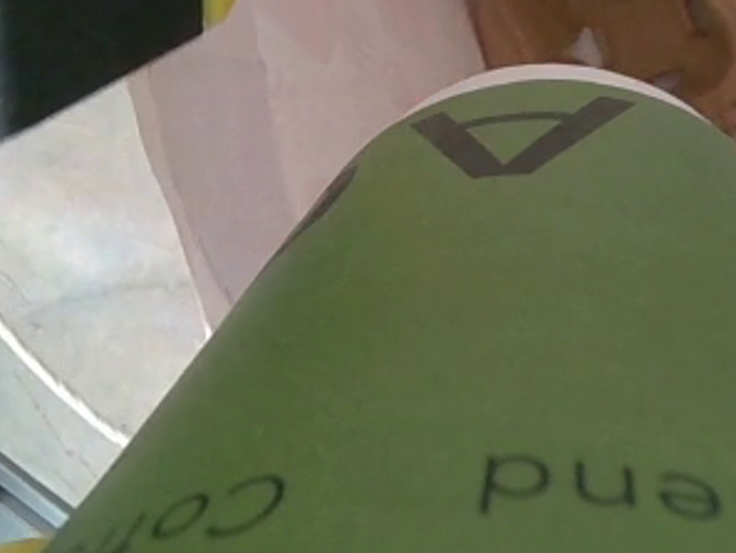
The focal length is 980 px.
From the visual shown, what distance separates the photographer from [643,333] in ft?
0.235

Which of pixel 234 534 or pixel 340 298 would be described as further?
pixel 340 298

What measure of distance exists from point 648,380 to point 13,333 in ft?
1.678

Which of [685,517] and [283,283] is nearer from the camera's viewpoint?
[685,517]

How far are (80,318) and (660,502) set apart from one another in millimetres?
489

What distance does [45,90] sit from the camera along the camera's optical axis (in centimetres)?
14.7

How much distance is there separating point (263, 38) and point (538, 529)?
0.183 m

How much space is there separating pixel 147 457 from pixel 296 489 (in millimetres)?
17

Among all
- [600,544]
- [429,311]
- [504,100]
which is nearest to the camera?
[600,544]

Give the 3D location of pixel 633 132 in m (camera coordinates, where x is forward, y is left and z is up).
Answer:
(0.105, -0.029, 0.016)

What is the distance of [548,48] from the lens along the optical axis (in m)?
0.367

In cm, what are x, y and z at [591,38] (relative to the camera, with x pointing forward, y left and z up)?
(37.4, -8.8, 9.4)

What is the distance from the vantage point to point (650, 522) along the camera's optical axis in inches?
2.18

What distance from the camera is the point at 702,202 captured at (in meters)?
0.092

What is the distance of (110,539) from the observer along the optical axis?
66 millimetres

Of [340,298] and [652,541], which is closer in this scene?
[652,541]

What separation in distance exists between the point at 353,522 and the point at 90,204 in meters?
0.476

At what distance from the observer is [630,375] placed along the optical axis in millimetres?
67

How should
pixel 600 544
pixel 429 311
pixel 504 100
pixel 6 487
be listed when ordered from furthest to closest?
pixel 6 487 → pixel 504 100 → pixel 429 311 → pixel 600 544

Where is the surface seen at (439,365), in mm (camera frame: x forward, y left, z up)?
(70, -5, -6)

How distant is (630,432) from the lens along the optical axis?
62 millimetres

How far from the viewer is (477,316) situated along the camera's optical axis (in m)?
0.075
